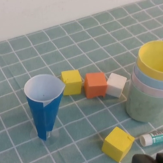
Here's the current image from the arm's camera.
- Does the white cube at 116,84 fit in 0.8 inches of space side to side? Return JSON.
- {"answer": false}
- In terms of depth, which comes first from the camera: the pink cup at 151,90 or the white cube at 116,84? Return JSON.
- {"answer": "pink cup"}
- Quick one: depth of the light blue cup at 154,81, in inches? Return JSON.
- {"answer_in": 15.4}
